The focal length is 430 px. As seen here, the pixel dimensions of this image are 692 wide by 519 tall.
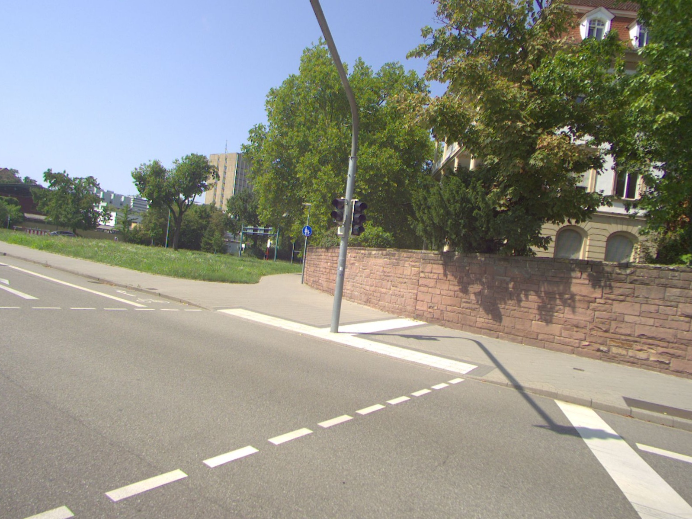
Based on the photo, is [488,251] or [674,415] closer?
[674,415]

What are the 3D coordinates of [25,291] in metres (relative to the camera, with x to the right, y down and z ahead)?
(-7.90, 0.75, 10.23)

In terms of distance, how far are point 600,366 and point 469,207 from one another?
4.73 m

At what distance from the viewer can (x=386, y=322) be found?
1302cm

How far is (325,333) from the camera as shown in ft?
33.3

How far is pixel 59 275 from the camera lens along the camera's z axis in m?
15.2

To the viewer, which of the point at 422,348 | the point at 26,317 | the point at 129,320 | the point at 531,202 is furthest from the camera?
the point at 531,202

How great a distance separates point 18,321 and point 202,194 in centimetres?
4279

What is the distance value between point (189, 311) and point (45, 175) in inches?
3096

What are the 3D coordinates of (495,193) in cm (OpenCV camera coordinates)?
(412, -176, 1199)

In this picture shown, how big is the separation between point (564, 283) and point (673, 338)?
2486 millimetres

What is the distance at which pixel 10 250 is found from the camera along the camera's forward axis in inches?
915

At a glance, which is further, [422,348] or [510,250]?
[510,250]

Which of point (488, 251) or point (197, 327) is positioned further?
point (488, 251)

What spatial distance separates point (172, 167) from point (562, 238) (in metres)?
38.8

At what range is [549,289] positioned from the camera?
37.5ft

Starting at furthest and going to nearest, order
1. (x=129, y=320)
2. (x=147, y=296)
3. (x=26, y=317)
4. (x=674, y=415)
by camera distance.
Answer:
(x=147, y=296)
(x=129, y=320)
(x=26, y=317)
(x=674, y=415)

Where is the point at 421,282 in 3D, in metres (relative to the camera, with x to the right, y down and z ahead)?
(2.57, 0.76, 14.60)

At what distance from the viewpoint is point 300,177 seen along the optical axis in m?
30.6

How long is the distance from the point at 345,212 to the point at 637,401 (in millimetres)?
6676

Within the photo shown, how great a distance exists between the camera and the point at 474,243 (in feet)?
40.7

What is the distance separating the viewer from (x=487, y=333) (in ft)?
41.2

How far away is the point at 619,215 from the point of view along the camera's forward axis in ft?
85.5
